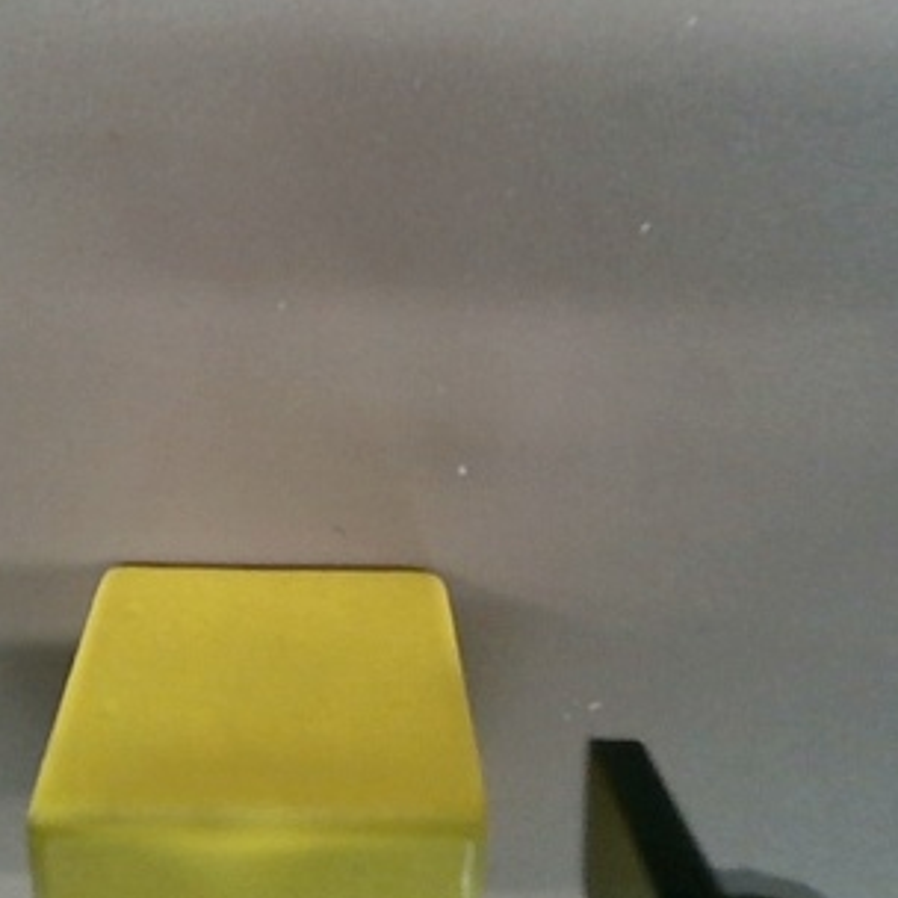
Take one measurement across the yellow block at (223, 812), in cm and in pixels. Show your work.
Actual span ~ 4.8 cm
Endpoints: (31, 812), (485, 812)
Span in pixels = 485 - 31 = 454 px
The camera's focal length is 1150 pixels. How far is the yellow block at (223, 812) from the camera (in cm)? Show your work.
Depth = focal length * actual span / span in pixels = 1150 * 4.8 / 454 = 12.2 cm
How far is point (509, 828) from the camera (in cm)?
18.7
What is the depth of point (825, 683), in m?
0.178
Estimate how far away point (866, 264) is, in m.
0.152
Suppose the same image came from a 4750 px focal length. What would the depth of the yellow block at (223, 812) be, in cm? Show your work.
Depth = focal length * actual span / span in pixels = 4750 * 4.8 / 454 = 50.2 cm
